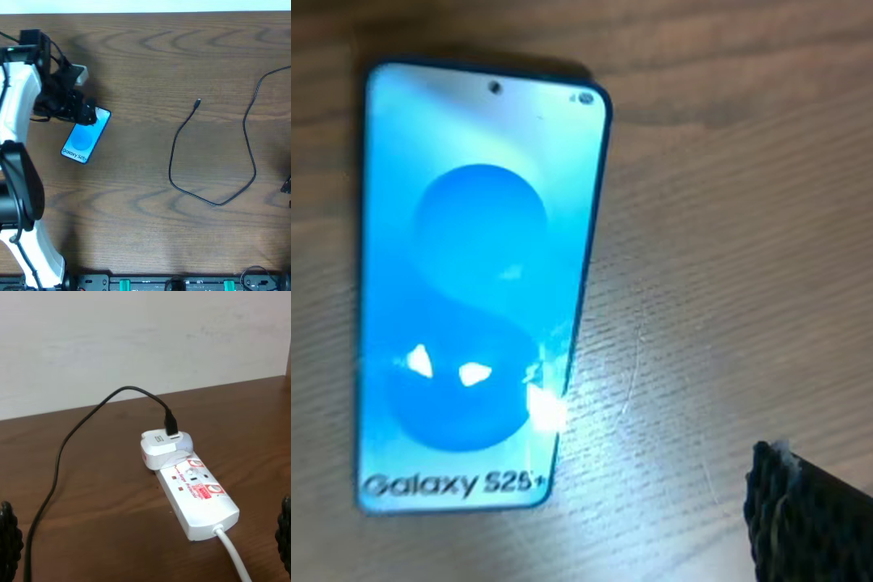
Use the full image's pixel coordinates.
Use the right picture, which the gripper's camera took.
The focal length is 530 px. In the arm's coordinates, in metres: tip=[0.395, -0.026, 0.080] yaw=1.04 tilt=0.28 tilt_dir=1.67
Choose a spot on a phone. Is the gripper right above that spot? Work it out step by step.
Phone: pixel (480, 283)
Where the gripper would land: (449, 321)
Gap right in the picture ≈ 0.010 m
Gap up in the picture ≈ 0.012 m
Picture right, in the arm's axes = (cos(yaw), sin(yaw)) = (cos(1.04), sin(1.04)) = (0.506, 0.862)
Picture up, in the arm's axes = (-sin(yaw), cos(yaw)) = (-0.862, 0.506)
Move = gap right * picture right + gap up * picture up = 0.010 * (0.506, 0.862) + 0.012 * (-0.862, 0.506) = (-0.005, 0.015) m
New position = tip + move = (0.395, -0.026) + (-0.005, 0.015) = (0.390, -0.011) m
Distance to move = sqrt((-0.005)^2 + 0.015^2) = 0.016 m
Lined up (within 0.02 m)? 0.016 < 0.02, so yes
